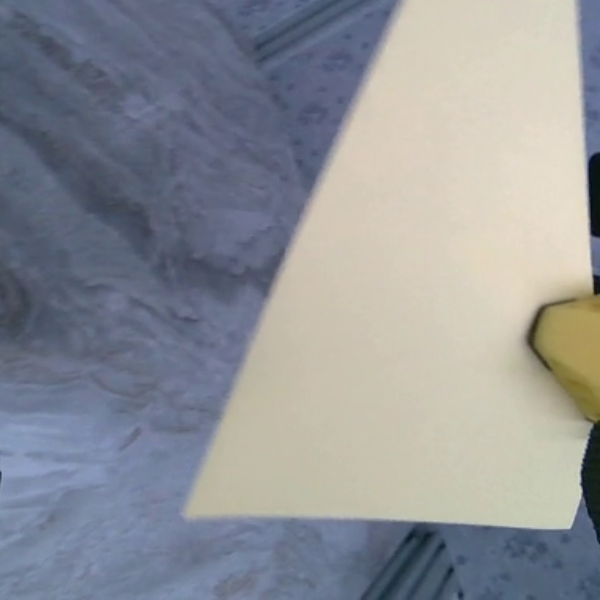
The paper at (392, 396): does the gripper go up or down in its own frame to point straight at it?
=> down
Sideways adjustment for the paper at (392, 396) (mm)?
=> 32 right
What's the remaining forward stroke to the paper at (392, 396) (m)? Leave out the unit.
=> 0.080
